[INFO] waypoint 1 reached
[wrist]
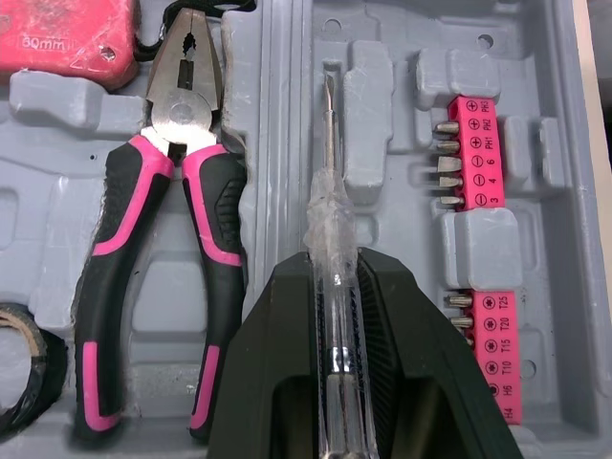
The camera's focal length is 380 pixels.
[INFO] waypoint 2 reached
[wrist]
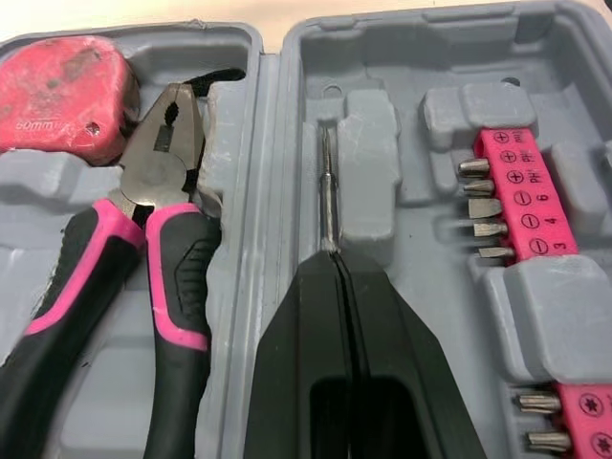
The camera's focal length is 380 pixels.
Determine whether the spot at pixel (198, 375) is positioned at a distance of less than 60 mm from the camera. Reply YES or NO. NO
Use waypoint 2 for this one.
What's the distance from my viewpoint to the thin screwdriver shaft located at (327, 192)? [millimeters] 119 mm
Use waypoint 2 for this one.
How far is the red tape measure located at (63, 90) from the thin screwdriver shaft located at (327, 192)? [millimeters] 116 mm
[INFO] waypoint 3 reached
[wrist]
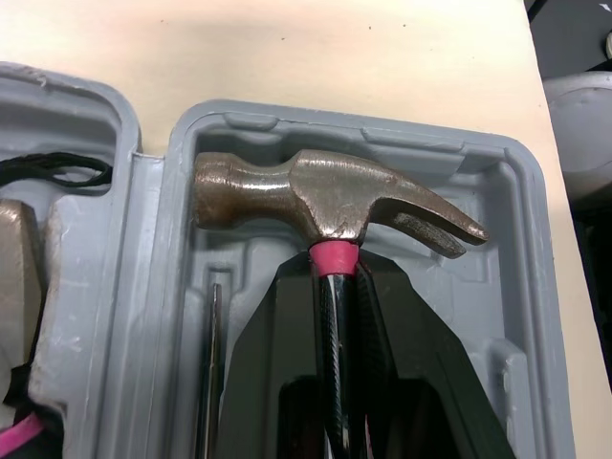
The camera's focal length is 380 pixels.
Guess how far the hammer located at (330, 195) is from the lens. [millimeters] 95 mm
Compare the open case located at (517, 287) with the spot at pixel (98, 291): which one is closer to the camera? the spot at pixel (98, 291)
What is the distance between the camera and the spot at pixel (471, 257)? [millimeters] 125 mm
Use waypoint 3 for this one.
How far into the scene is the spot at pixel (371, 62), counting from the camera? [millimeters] 145 mm
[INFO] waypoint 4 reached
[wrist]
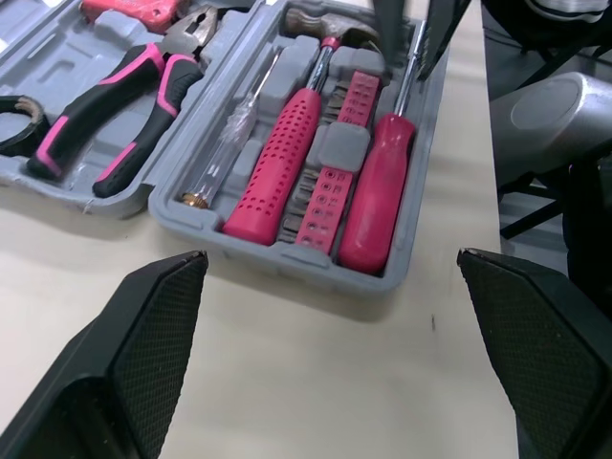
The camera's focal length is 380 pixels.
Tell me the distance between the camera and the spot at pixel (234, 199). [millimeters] 188 mm
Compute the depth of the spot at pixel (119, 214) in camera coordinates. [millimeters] 181 mm
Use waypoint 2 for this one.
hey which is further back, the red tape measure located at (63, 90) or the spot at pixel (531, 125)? the red tape measure located at (63, 90)
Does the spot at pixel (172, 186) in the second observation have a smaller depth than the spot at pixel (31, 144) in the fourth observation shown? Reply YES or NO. YES
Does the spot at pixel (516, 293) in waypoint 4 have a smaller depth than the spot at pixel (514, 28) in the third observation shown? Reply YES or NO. YES
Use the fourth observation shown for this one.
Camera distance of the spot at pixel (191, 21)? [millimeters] 239 mm
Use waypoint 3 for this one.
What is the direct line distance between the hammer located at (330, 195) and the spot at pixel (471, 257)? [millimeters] 60 mm
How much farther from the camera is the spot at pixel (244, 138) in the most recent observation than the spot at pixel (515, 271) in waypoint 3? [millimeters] 84 mm
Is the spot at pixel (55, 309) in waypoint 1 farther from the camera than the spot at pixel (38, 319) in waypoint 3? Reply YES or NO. YES
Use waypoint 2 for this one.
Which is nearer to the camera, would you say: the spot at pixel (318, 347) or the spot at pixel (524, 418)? the spot at pixel (318, 347)
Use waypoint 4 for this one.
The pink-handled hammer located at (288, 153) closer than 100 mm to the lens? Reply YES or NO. NO
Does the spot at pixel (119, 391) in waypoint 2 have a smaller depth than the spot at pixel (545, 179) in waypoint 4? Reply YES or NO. YES
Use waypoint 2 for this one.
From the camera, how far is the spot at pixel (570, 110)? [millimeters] 132 mm
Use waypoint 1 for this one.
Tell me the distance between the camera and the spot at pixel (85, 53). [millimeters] 140 mm
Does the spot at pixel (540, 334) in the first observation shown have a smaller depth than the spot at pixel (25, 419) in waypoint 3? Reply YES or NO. NO
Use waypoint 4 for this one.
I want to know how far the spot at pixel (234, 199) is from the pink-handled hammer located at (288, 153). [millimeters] 36 mm
